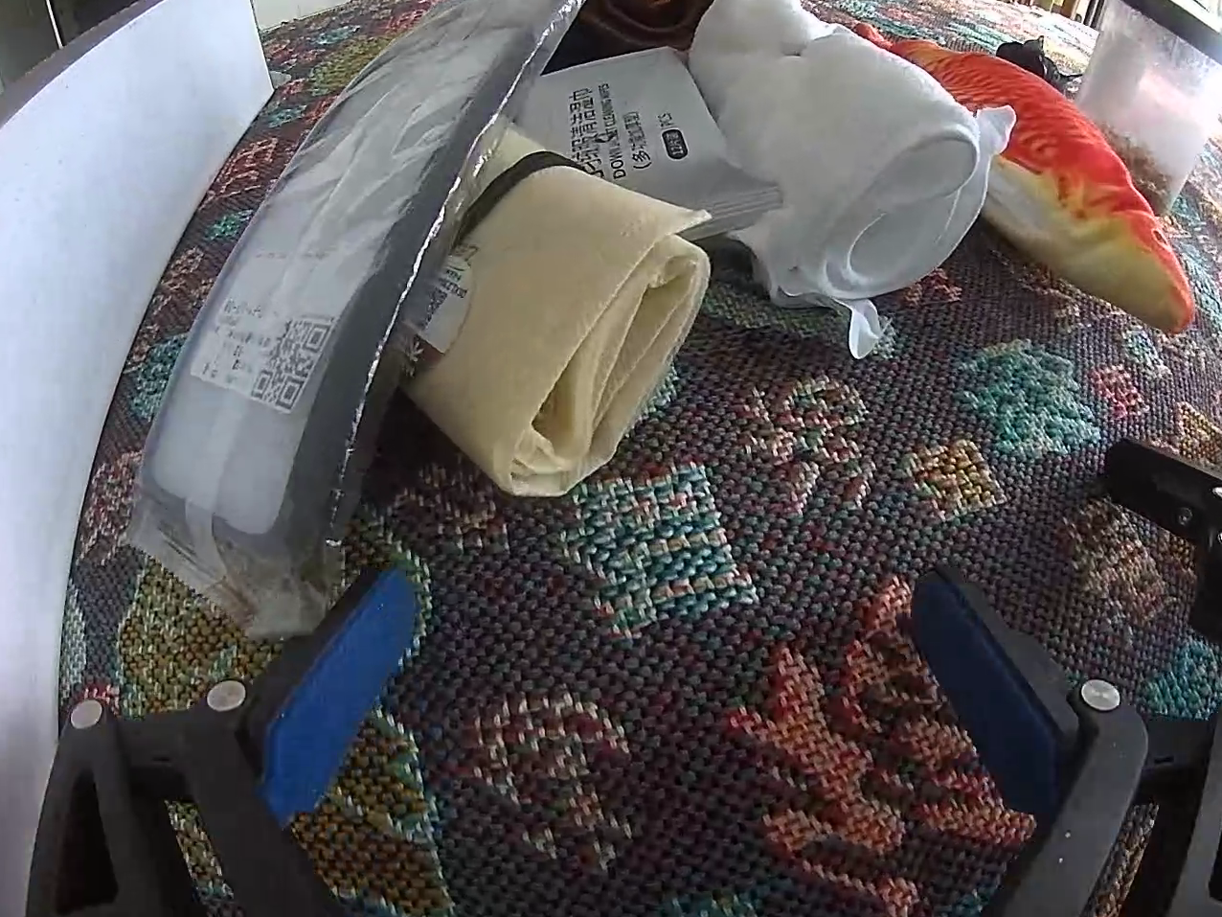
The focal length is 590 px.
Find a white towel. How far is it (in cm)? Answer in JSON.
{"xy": [877, 161], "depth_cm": 12.8}
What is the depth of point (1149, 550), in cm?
11.9
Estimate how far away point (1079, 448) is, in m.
0.138
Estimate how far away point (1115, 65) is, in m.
0.202
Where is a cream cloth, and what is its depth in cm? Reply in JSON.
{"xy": [584, 277], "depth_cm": 10.6}
